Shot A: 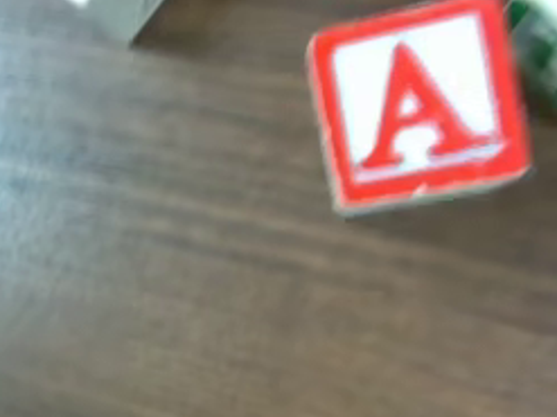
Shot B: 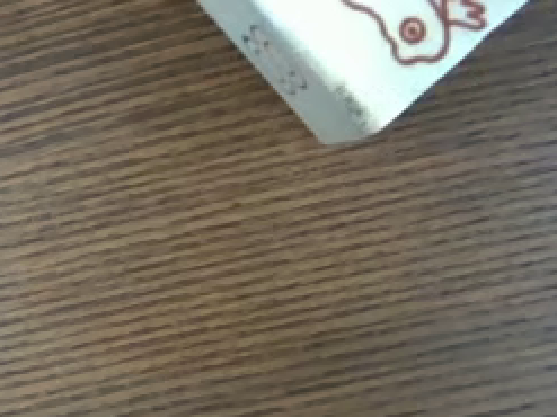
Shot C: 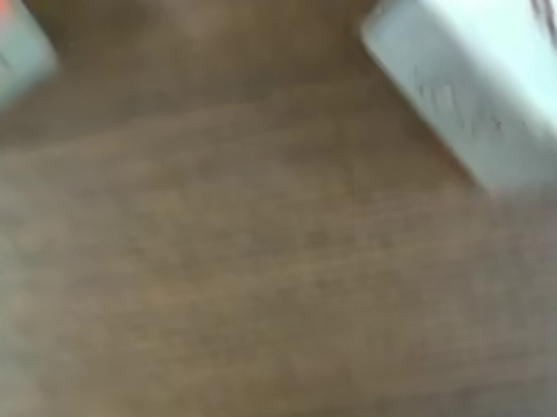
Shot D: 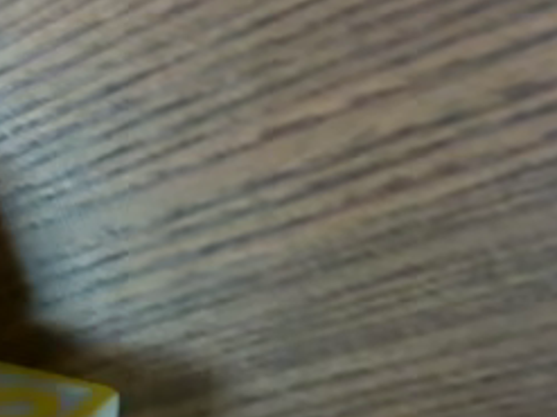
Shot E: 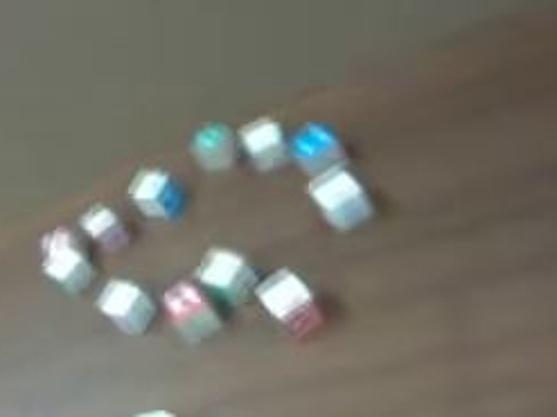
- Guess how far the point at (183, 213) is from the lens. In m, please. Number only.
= 0.702
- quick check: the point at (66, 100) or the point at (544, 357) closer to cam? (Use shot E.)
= point at (544, 357)
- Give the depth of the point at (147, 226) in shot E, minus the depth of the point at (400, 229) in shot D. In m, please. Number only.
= 0.619
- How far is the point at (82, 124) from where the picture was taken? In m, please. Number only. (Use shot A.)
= 0.161
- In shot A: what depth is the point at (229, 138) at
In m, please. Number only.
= 0.159
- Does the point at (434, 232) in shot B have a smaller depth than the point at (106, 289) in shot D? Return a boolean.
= false
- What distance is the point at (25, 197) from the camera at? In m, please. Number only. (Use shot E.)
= 0.832
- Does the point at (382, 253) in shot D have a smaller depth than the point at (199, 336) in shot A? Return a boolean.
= true
